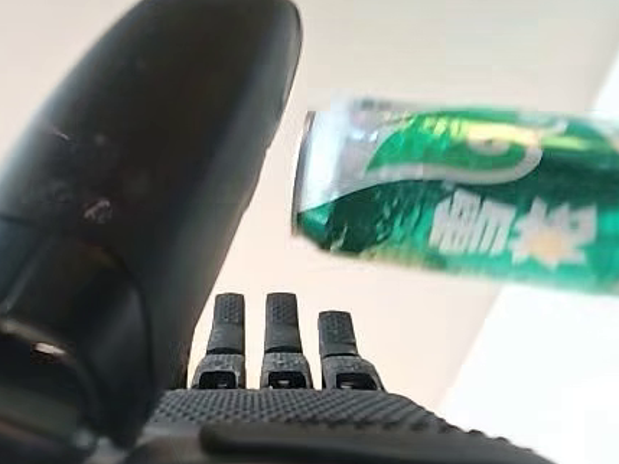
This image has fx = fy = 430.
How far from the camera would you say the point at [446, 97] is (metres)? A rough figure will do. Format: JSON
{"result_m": 0.32}
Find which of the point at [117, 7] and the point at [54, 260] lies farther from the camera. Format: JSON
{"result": "point at [117, 7]"}
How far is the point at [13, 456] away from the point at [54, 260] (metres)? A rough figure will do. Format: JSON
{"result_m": 0.02}
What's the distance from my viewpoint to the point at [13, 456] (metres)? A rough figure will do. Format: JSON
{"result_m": 0.04}
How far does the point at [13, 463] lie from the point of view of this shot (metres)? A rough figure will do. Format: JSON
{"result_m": 0.04}
